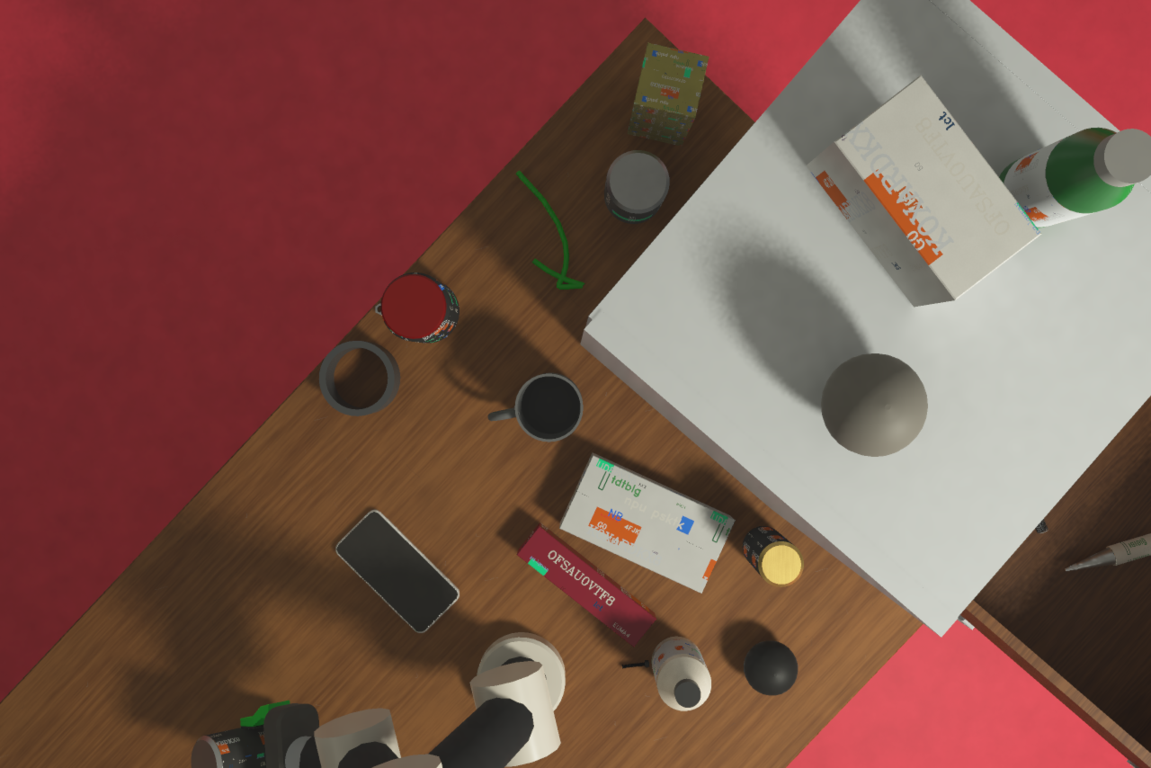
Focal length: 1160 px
The ball at (874, 405) and the jar: which one is nearer to the camera?
The ball.
Distance from the ball at (874, 405) to the jar at (419, 308)? Round it.
0.7 meters.
